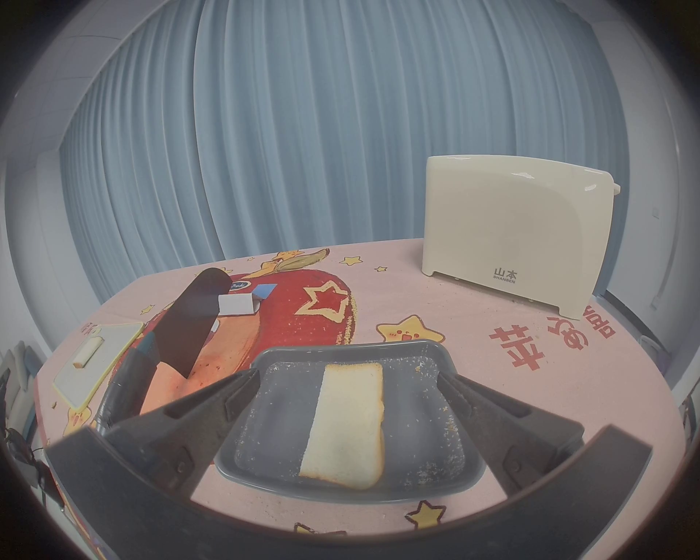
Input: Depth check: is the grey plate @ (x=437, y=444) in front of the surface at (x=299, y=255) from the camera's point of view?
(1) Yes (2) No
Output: 1
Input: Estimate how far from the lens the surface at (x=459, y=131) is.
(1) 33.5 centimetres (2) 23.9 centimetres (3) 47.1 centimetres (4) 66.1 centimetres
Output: 4
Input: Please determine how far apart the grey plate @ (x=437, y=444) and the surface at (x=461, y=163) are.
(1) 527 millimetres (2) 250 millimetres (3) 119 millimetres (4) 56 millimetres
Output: 2
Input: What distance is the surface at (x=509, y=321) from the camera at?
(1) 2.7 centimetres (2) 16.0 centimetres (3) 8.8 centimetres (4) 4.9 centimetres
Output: 2
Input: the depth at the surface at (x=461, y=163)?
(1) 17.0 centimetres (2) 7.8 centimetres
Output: 1
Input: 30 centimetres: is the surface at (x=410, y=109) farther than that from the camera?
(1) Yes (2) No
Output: 1
